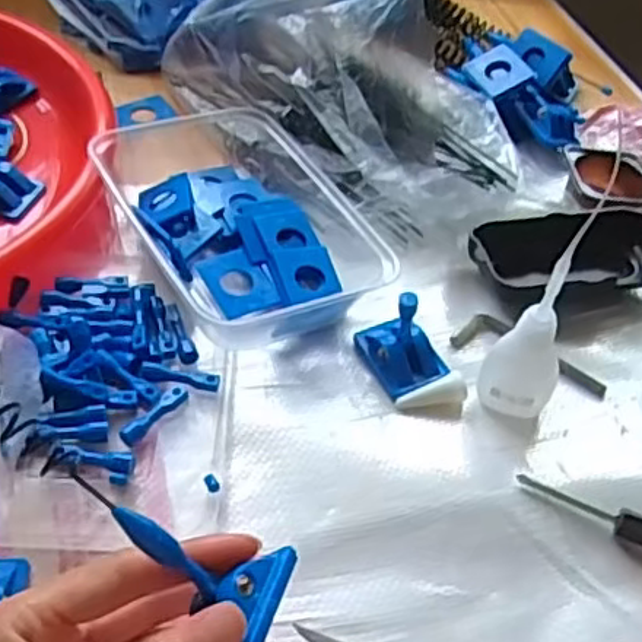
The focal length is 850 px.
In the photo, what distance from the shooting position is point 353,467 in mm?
386

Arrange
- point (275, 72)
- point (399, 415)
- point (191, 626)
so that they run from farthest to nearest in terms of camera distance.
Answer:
point (275, 72), point (399, 415), point (191, 626)

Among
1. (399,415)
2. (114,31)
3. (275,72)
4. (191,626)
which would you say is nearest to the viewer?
(191,626)

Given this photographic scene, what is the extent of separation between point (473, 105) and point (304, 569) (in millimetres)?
320

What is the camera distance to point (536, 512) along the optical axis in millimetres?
382

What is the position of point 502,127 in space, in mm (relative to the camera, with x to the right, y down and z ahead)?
(115, -123, 535)

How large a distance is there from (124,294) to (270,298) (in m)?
0.076

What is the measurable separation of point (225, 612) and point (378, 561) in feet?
0.355

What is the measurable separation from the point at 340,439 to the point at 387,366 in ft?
0.161

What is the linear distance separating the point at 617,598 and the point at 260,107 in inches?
13.10

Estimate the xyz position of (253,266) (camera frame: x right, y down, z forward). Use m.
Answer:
(-0.037, -0.030, 0.460)

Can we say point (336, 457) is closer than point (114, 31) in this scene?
Yes

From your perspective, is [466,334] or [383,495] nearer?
[383,495]

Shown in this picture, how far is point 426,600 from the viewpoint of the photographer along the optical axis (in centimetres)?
35.5

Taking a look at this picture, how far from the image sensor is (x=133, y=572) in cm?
28.6

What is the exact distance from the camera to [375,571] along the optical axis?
1.178 feet

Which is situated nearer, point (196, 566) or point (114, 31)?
point (196, 566)

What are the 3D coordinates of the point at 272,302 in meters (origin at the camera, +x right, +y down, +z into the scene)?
(-0.026, -0.010, 0.445)

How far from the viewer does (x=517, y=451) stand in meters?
0.408

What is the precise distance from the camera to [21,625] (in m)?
0.273

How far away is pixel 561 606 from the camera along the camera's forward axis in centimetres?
35.7

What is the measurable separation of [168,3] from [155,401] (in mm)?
320

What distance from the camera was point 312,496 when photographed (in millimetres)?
376
